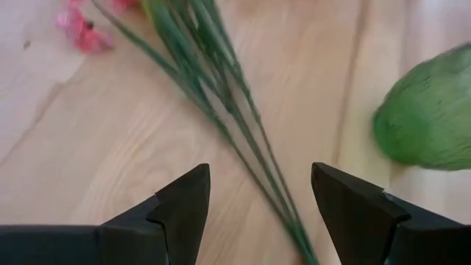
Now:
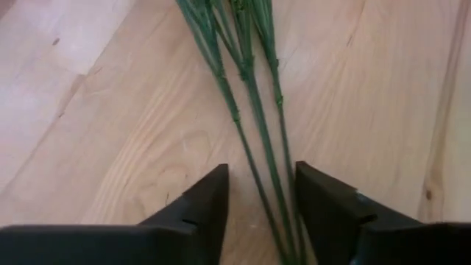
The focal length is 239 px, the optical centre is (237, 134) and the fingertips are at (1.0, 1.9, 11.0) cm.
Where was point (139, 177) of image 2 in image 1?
[127, 177]
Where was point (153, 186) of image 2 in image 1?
[141, 185]
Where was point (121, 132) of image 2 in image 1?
[107, 137]
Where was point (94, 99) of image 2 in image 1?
[76, 107]
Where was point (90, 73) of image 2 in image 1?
[69, 82]
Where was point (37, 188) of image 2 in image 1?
[17, 190]
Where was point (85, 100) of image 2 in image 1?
[66, 107]
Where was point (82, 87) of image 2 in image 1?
[62, 94]
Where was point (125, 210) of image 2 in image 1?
[115, 206]
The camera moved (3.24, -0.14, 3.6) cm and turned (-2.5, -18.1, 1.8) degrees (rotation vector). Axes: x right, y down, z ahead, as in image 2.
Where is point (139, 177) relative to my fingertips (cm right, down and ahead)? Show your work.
Match in image 1: (127, 177)
Lens distortion: small
Corrected for the turn = (127, 177) rotated by (2.5, 18.1, -1.8) degrees = (211, 165)
Shift in x = 211 - 139 = 72 px
Pixels from centre = 211 - 237 = -26 px
Depth = (focal length * move right - pixels from centre * move ahead) / shift = (239 * 3.24 - (-26) * 3.6) / 72 = (774.36 - (-93.6)) / 72 = 867.96 / 72 = 12.1 cm
Right of the camera = (x - centre x) * depth / focal length = (139 - 237) * 12.1 / 239 = -5.0 cm
Down from the camera = (y - centre y) * depth / focal length = (177 - 134) * 12.1 / 239 = 2.2 cm
Offset = (right, down, depth) - fingertips = (-5.0, 2.2, 12.1) - (1.0, 1.9, 11.0) = (-6.0, 0.3, 1.1) cm
Would closing now pinch that exact spot? no
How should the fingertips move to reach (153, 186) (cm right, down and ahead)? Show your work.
Match in image 1: (141, 185)
Lens distortion: small
Corrected for the turn = (141, 185) rotated by (2.5, 18.1, -1.8) degrees = (223, 173)
Shift in x = 223 - 153 = 70 px
Pixels from centre = 223 - 237 = -14 px
Depth = (focal length * move right - pixels from centre * move ahead) / shift = (239 * 3.24 - (-14) * 3.6) / 70 = (774.36 - (-50.4)) / 70 = 824.76 / 70 = 11.8 cm
Right of the camera = (x - centre x) * depth / focal length = (153 - 237) * 11.8 / 239 = -4.1 cm
Down from the camera = (y - centre y) * depth / focal length = (186 - 134) * 11.8 / 239 = 2.6 cm
Offset = (right, down, depth) - fingertips = (-4.1, 2.6, 11.8) - (1.0, 1.9, 11.0) = (-5.1, 0.7, 0.8) cm
Would closing now pinch that exact spot? no
